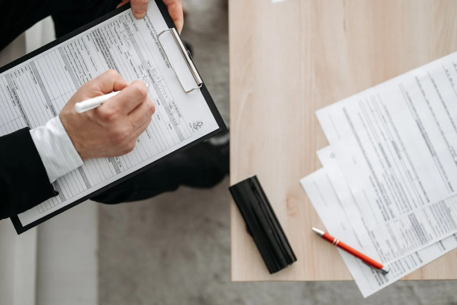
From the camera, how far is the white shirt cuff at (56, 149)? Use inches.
31.9
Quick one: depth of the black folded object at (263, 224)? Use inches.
35.1
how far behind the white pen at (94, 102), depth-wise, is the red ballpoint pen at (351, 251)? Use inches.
4.6
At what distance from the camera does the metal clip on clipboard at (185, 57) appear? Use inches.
32.0
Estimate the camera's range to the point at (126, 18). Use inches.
32.6
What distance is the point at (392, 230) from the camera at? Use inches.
34.9
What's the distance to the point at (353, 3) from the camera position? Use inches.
36.2
